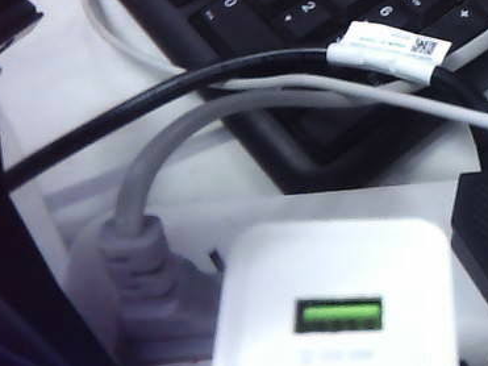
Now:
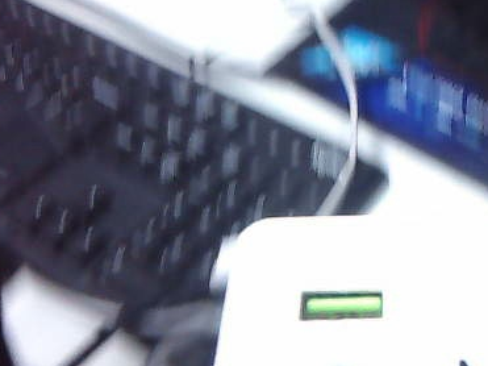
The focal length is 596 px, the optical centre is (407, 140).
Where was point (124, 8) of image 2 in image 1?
out of view
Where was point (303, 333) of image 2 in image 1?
moved
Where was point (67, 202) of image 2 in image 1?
out of view
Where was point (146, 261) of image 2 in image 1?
[259, 22]
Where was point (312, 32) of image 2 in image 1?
out of view
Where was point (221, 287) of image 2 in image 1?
[352, 85]
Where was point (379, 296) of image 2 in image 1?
moved
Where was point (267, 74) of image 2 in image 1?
out of view
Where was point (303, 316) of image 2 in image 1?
moved
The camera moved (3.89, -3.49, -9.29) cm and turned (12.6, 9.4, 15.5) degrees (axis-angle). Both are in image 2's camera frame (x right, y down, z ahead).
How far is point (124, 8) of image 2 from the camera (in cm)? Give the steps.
Match in image 1: out of view, so can't triangulate
Estimated depth ≈ 46.7 cm
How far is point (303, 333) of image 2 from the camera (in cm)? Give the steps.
Match in image 1: it moved, so can't triangulate
Estimated depth ≈ 8.2 cm
